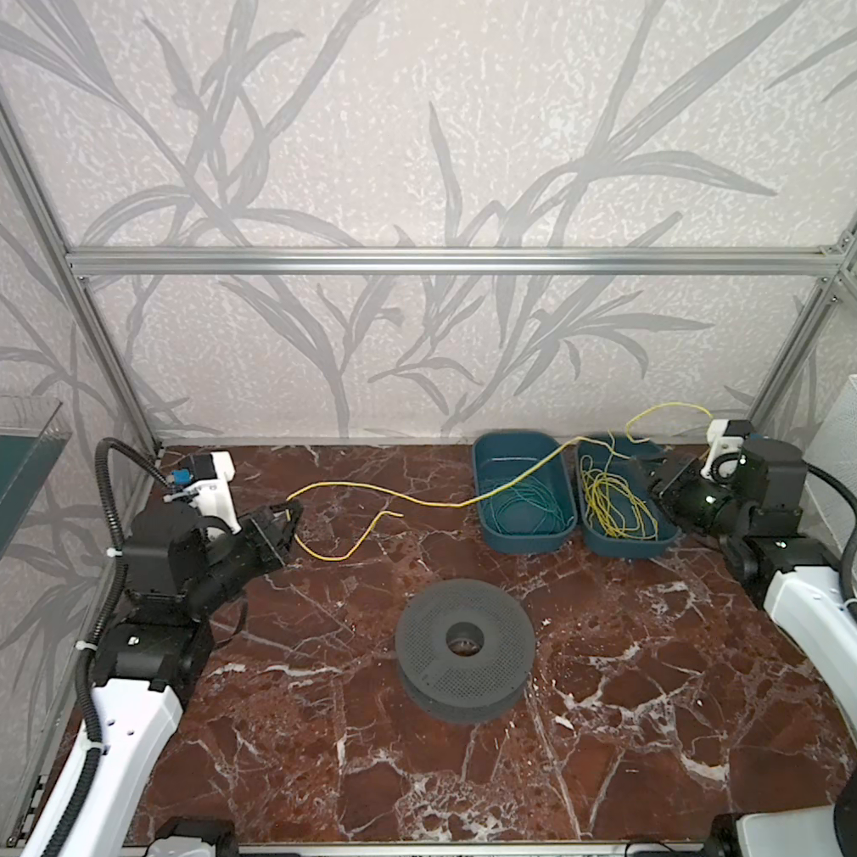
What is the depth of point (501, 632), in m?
0.904
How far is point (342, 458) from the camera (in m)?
1.221
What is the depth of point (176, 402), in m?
1.201
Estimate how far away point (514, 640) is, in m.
0.895
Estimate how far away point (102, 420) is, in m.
1.126
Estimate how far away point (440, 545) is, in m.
1.087
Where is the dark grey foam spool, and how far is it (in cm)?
(476, 663), 87.3 cm
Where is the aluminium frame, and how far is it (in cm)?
(131, 394), 115.7 cm
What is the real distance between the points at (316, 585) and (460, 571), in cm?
24.0
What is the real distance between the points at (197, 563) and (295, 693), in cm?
40.9
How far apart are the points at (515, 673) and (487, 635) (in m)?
0.067
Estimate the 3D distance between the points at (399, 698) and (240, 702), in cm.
23.0
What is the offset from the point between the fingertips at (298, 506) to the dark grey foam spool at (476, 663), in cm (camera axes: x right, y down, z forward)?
22.3, 22.1, 13.1
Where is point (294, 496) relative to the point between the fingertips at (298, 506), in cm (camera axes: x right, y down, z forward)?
-0.4, -1.1, -0.4
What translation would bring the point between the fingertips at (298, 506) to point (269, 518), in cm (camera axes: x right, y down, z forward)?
-1.2, 1.1, -9.1
